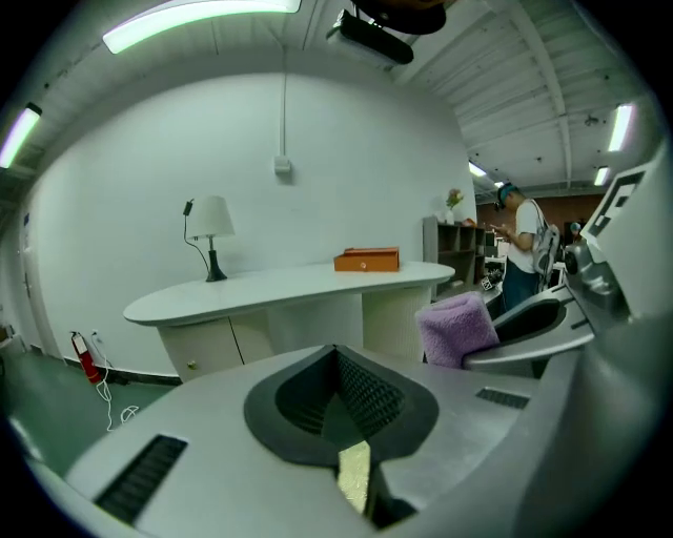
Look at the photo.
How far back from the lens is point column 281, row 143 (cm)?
74.2 cm.

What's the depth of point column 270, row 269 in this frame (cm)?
82.2 cm.

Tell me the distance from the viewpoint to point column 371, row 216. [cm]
96.4 cm.

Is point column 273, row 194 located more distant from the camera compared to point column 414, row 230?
No.

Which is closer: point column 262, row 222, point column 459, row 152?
Point column 262, row 222.

